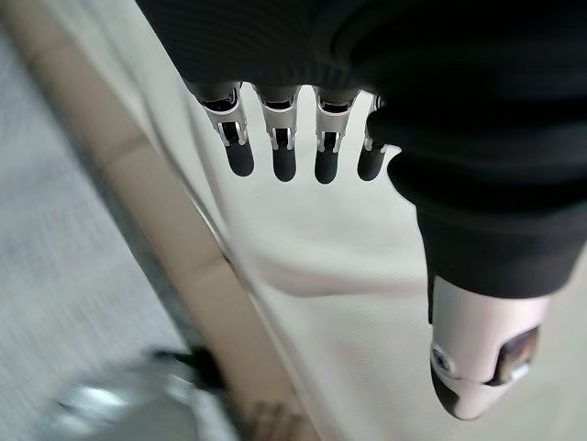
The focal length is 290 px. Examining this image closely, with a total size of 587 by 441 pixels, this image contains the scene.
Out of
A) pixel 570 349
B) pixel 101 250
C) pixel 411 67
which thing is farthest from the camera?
pixel 101 250

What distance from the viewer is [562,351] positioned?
0.942 ft

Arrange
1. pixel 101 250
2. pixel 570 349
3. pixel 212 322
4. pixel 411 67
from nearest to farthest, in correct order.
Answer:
pixel 411 67, pixel 570 349, pixel 212 322, pixel 101 250

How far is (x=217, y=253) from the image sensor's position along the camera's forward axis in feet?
1.403

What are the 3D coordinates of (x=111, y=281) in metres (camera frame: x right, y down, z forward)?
(-0.398, 0.093, 0.612)

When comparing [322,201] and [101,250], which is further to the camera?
[101,250]

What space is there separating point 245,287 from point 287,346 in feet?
0.335

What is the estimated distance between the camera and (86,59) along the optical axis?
462mm

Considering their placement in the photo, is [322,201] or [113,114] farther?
[113,114]

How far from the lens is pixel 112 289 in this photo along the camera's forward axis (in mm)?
608

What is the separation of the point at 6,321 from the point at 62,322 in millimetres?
91

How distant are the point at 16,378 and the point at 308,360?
54.2 centimetres

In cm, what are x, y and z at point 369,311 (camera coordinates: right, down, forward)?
(7.4, 7.8, 30.2)

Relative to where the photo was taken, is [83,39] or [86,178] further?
[86,178]

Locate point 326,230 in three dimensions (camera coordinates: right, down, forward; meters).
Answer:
(0.029, -0.008, 0.306)

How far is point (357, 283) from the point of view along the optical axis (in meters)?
0.301

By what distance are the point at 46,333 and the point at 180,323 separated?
0.788 ft

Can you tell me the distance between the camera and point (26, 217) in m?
0.605

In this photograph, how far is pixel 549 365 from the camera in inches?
11.09

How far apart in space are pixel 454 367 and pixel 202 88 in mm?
117

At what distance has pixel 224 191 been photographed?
1.142ft

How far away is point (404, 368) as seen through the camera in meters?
0.294

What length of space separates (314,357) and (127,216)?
1.784 ft
